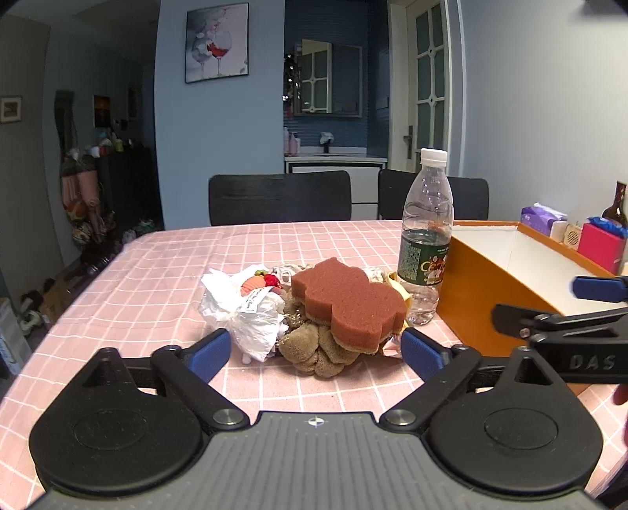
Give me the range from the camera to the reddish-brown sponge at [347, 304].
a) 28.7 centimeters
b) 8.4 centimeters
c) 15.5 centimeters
a

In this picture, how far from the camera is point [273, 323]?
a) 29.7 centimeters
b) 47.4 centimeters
a

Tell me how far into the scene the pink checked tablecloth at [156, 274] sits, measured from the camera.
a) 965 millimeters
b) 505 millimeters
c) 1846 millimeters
b

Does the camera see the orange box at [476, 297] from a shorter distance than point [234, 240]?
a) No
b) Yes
b

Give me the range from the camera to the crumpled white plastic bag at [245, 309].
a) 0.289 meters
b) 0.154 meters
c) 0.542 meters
a

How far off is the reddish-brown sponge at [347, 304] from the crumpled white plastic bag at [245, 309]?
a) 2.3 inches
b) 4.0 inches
b

